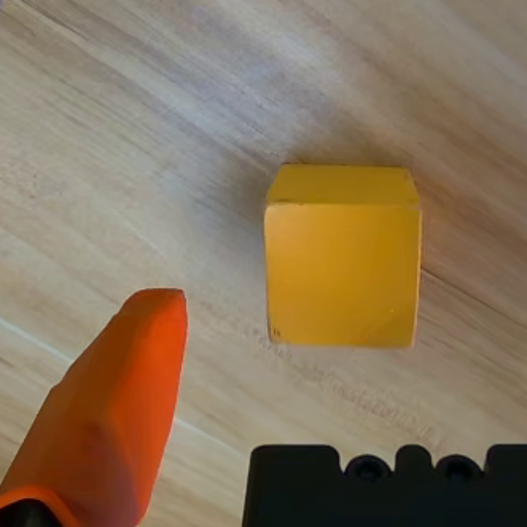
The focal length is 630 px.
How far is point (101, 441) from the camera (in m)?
0.098
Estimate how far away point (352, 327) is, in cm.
16.2
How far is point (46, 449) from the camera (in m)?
0.093
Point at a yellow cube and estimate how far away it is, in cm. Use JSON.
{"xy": [343, 252], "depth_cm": 15.4}
